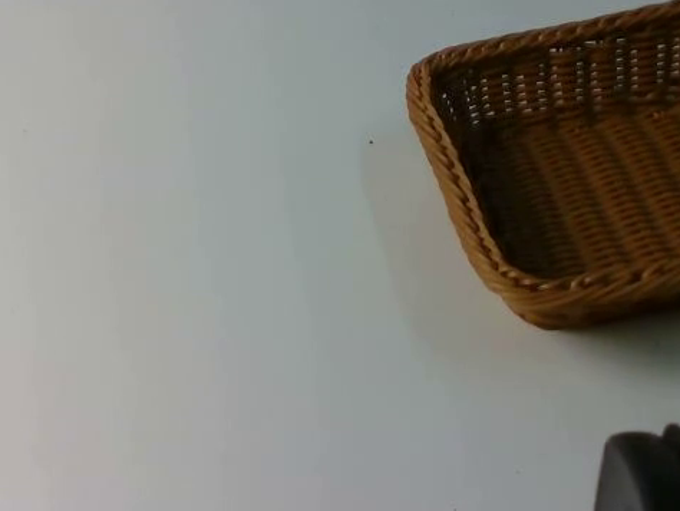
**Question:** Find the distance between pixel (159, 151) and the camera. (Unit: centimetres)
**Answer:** 58.0 cm

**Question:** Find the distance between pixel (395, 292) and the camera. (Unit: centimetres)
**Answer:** 49.1 cm

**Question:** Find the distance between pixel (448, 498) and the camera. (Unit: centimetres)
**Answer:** 41.1 cm

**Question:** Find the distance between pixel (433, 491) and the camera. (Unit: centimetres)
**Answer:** 41.4 cm

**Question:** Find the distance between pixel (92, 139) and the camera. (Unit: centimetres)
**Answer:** 59.2 cm

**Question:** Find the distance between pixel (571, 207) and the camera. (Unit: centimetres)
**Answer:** 50.8 cm

